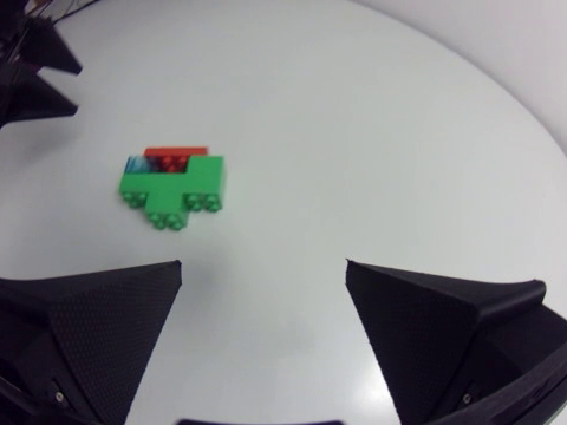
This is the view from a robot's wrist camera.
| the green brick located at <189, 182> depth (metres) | 0.218 |
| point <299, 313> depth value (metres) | 0.212 |
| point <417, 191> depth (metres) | 0.269 |
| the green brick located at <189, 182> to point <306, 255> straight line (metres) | 0.119 |
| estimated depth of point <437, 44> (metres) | 0.435 |
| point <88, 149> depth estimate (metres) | 0.258 |
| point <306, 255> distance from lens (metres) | 0.233 |
